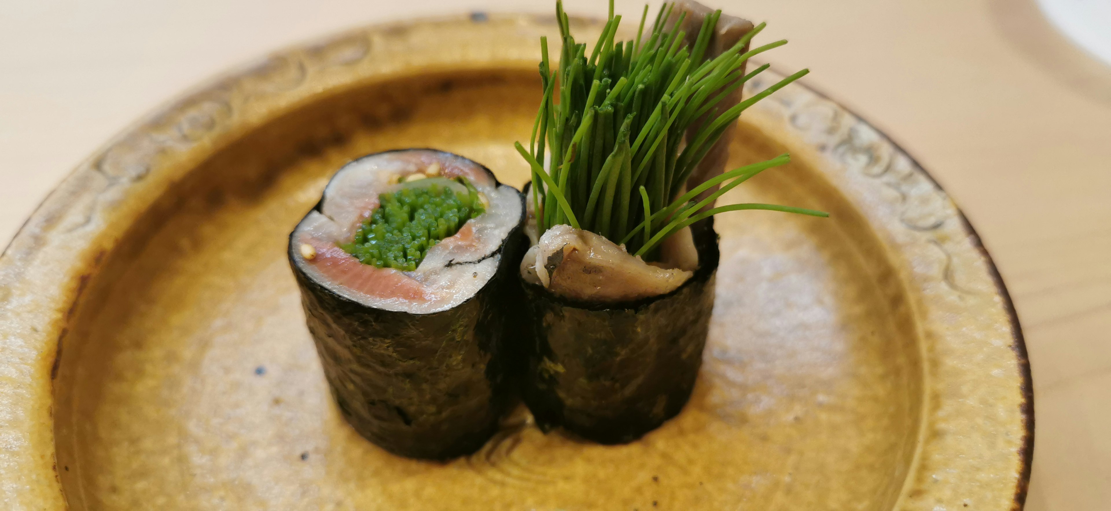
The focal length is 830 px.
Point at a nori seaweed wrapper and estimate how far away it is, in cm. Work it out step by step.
Location: (417, 363)
Edges: (317, 352), (508, 368)
Apparent size = √((508 − 317)² + (368 − 352)²) = 192 px
Physical size ≈ 3.0 cm
Distance = focal length × physical size ÷ apparent size = 830 × 3.0 ÷ 192 = 13.0 cm
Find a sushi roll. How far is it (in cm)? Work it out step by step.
Location: (411, 298)
Edges: (402, 151), (424, 458)
Apparent size = √((424 − 402)² + (458 − 151)²) = 308 px
Physical size ≈ 4.7 cm
Distance = focal length × physical size ÷ apparent size = 830 × 4.7 ÷ 308 = 12.7 cm
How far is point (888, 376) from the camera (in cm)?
14.5
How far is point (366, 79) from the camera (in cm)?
18.0
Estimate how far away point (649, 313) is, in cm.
12.2
